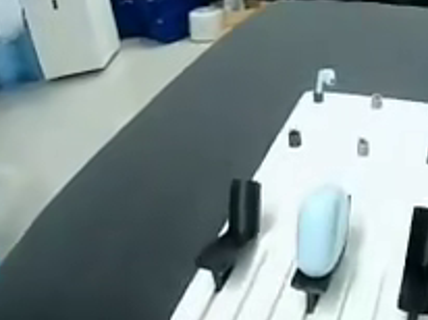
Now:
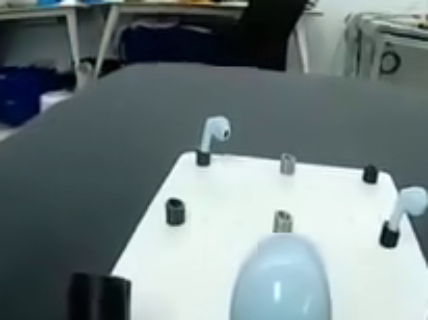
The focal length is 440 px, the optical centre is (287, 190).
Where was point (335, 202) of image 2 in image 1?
[408, 129]
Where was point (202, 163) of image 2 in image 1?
[317, 100]
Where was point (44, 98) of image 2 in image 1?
[193, 15]
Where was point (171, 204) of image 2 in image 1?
[292, 134]
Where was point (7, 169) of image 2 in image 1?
[178, 107]
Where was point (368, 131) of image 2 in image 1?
out of view
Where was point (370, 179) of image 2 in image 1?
out of view
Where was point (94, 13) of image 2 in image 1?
out of view
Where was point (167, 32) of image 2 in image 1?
out of view
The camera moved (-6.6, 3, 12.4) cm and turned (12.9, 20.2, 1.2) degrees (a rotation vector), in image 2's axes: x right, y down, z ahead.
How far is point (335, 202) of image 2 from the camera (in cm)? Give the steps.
In image 1: (408, 129)
Lens distortion: small
Without the rotation = (408, 129) rotated by (-12.9, -20.2, -1.2) degrees = (249, 229)
Shift in x = 249 − 335 = -86 px
Pixels from centre = 249 − 287 = -38 px
Depth = (focal length × move right − pixels from centre × move ahead) ÷ shift = (440 × (-6.6) − (-38) × 12.4) ÷ (-86) = (-2904 − (-471.2)) ÷ (-86) = -2432.8 ÷ (-86) = 28.3 cm
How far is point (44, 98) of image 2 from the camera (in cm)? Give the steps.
In image 1: (193, 15)
Lens distortion: too large to triangulate
Depth ≈ 235.9 cm
